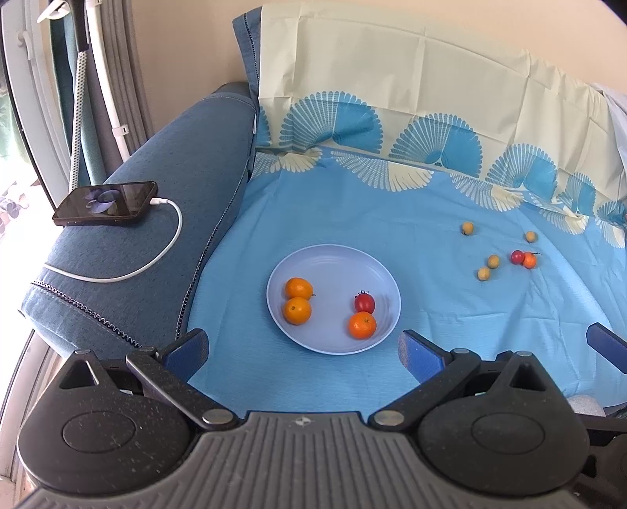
Width across the pale blue plate at [333, 266], please. In inches, please. Answer in a sentence. Answer: For the pale blue plate at [333, 266], the width is 7.6 inches.
From the pale blue plate at [333, 266], how far is the small orange at [530, 260] (inches)? Answer in a sentence. Answer: The 3D distance between the pale blue plate at [333, 266] and the small orange at [530, 260] comes to 16.7 inches.
What's farther from the viewpoint: the small orange at [530, 260] or the phone at [106, 204]? Answer in a sentence. Answer: Comparing the phone at [106, 204] and the small orange at [530, 260], the more distant object is the small orange.
What's the depth to the red cherry tomato at [365, 302] (inches)? Answer in a sentence. Answer: Looking through the camera, the red cherry tomato at [365, 302] is about 15.8 inches away.
